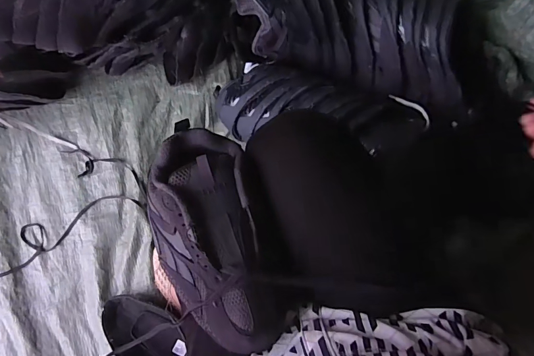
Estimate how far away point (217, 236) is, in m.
0.348
